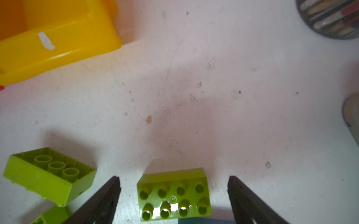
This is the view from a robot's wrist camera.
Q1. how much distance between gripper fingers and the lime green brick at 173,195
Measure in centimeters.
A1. 2.5 centimeters

